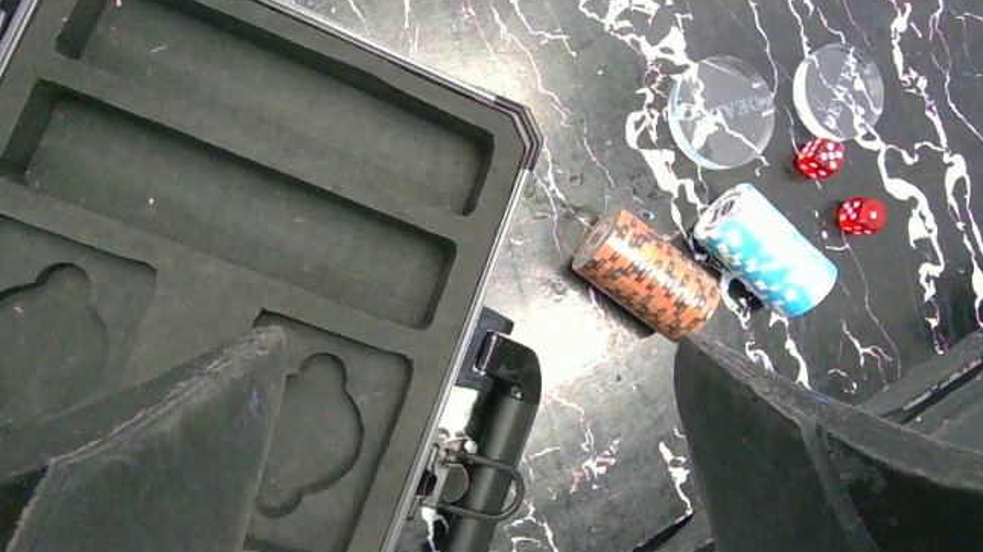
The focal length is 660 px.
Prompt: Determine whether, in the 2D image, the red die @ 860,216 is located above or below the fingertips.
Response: above

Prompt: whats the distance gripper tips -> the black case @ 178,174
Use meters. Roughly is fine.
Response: 0.19 m

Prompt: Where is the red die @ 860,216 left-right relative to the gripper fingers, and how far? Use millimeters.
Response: right by 220 mm

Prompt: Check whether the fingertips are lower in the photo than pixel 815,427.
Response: no

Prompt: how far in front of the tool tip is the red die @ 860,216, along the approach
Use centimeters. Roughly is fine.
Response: 18 cm

